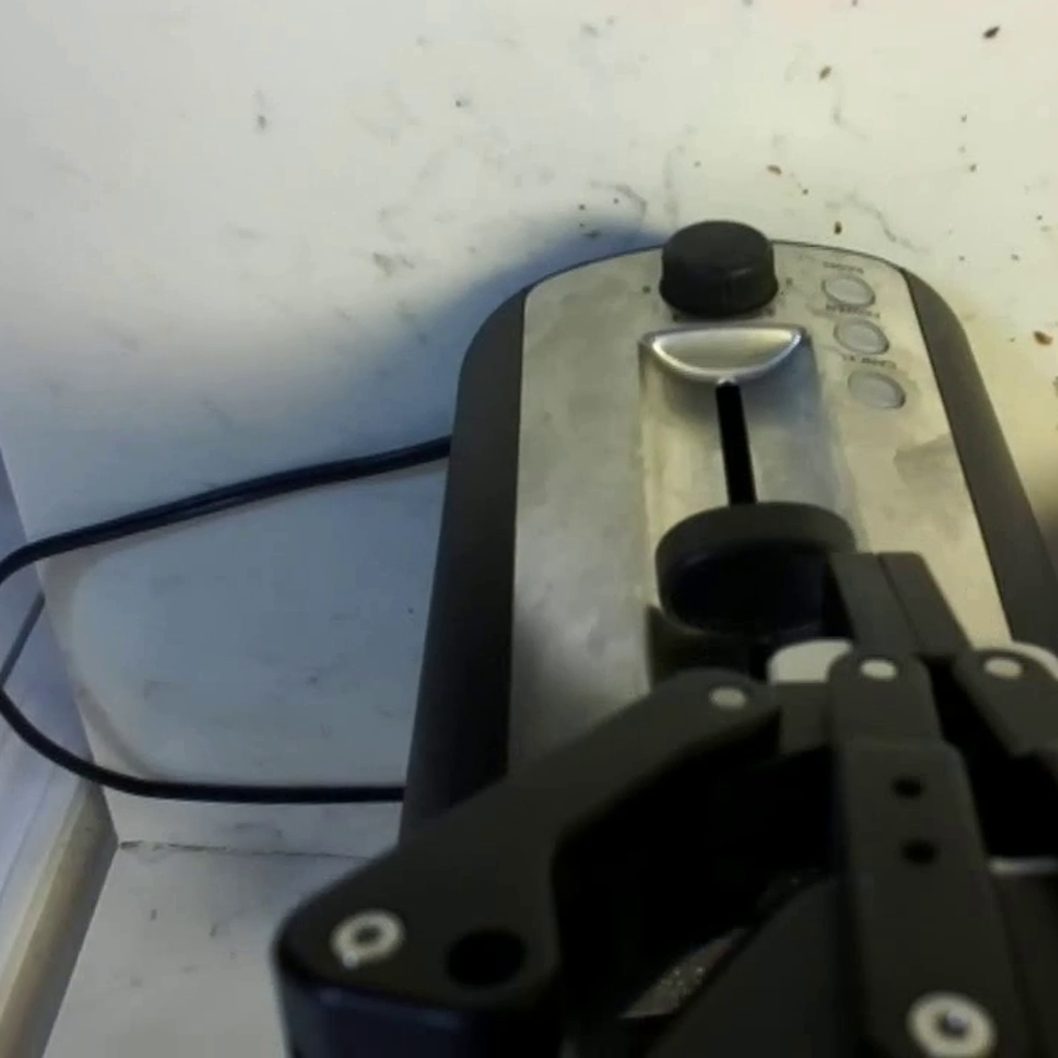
Width across the round black knob, please. [inches]
Answer:
1.1
How far does the round black knob lie from the point of view of this shot? [inches]
Answer:
10.0
